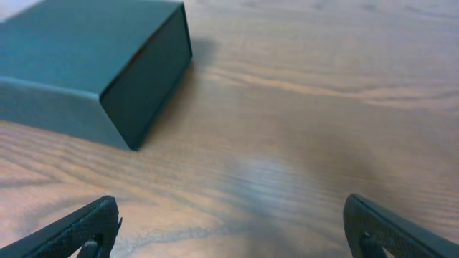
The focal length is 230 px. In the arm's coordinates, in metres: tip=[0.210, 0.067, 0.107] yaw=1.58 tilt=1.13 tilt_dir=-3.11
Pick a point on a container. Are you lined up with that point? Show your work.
Container: at (79, 60)
Where the gripper would land if lowered vertically: below the image
Offset right in the image ≈ -0.144 m
Offset up in the image ≈ 0.157 m
Image right, in the arm's axes = (cos(yaw), sin(yaw)) = (cos(1.58), sin(1.58)) = (-0.009, 1.000)
Image up, in the arm's axes = (-sin(yaw), cos(yaw)) = (-1.000, -0.009)
Move = offset right × image right + offset up × image up = -0.144 × (-0.009, 1.000) + 0.157 × (-1.000, -0.009) = (-0.156, -0.145) m
Goal = tip + move = (0.210, 0.067) + (-0.156, -0.145) = (0.054, -0.078) m
Length of the move = √((-0.156)² + (-0.145)²) = 0.213 m
Lined up (within 0.02 m)? 0.213 ≥ 0.02, so no
